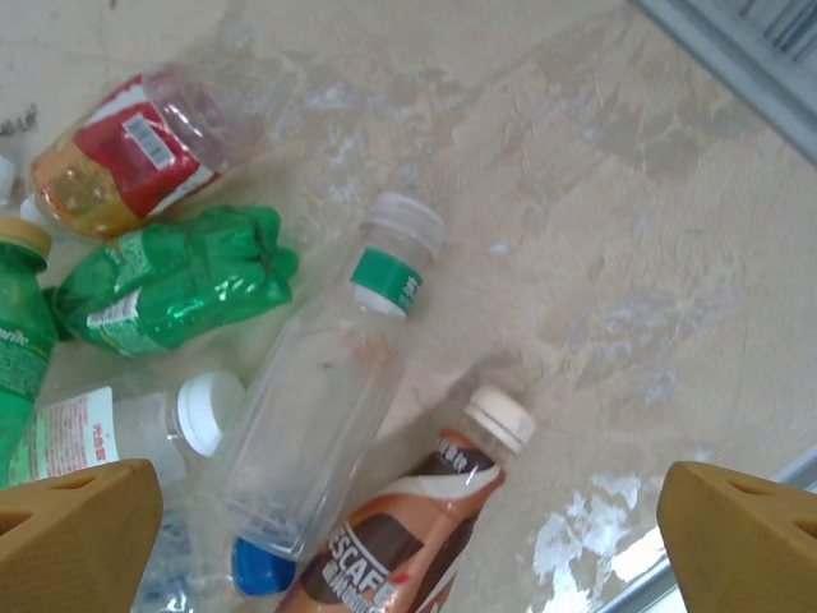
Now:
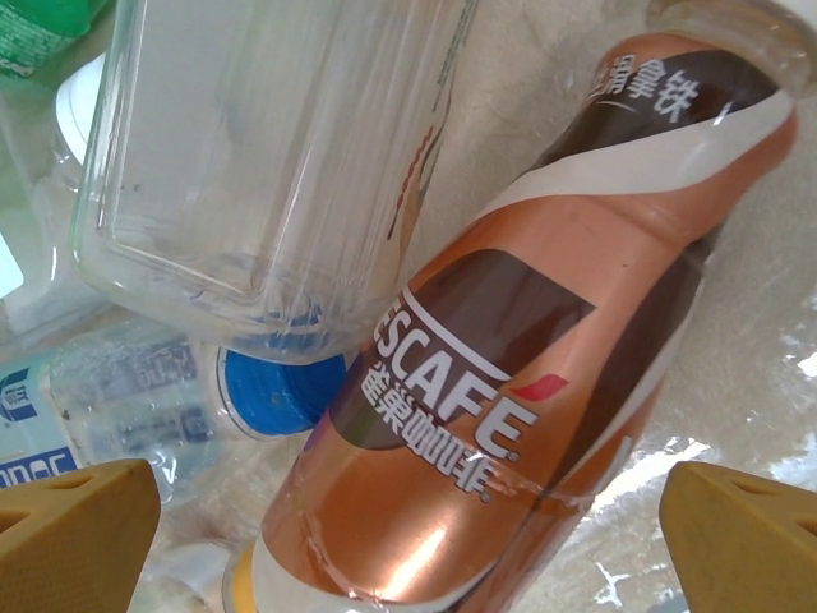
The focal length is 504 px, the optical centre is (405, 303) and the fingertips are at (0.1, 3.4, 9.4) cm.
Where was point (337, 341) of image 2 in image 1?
[306, 547]
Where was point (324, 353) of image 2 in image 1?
[299, 553]
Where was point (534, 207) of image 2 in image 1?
[405, 497]
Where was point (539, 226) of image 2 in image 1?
[407, 507]
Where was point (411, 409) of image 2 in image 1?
[346, 585]
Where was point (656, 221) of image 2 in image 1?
[450, 510]
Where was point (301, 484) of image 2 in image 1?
out of view
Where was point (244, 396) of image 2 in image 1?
[245, 571]
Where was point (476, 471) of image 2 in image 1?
out of view
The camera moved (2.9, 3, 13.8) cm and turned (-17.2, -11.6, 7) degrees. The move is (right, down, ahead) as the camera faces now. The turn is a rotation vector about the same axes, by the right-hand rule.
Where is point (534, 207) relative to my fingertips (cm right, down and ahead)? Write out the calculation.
Match in image 1: (405, 497)
Lens distortion: small
With the camera's turn undone = (405, 497) rotated by (17.2, 11.6, -7) degrees = (519, 332)
Parallax in y = 332 - 207 = 125 px
Pixels from centre = 332 - 303 = 29 px
Depth = (focal length * move down - pixels from centre * move ahead) / parallax = (504 * 3 - 29 * 13.8) / 125 = (1512 - 400.2) / 125 = 1111.8 / 125 = 8.9 cm
Right of the camera = (x - centre x) * depth / focal length = (534 - 405) * 8.9 / 504 = 2.3 cm
Down from the camera = (y - centre y) * depth / focal length = (207 - 303) * 8.9 / 504 = -1.7 cm
Offset = (right, down, depth) - fingertips = (2.3, -1.7, 8.9) - (0.1, 3.4, 9.4) = (2.2, -5.1, -0.5) cm
Between the fingers? no
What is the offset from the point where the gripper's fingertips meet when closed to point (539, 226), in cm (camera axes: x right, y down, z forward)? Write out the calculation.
Match in image 1: (407, 507)
Lens distortion: small
With the camera's turn undone = (407, 507) rotated by (17.2, 11.6, -7) degrees = (522, 341)
Parallax in y = 341 - 226 = 115 px
Pixels from centre = 341 - 303 = 38 px
Depth = (focal length * move down - pixels from centre * move ahead) / parallax = (504 * 3 - 38 * 13.8) / 115 = (1512 - 524.4) / 115 = 987.6 / 115 = 8.6 cm
Right of the camera = (x - centre x) * depth / focal length = (539 - 405) * 8.6 / 504 = 2.3 cm
Down from the camera = (y - centre y) * depth / focal length = (226 - 303) * 8.6 / 504 = -1.3 cm
Offset = (right, down, depth) - fingertips = (2.3, -1.3, 8.6) - (0.1, 3.4, 9.4) = (2.2, -4.7, -0.8) cm
Between the fingers? no
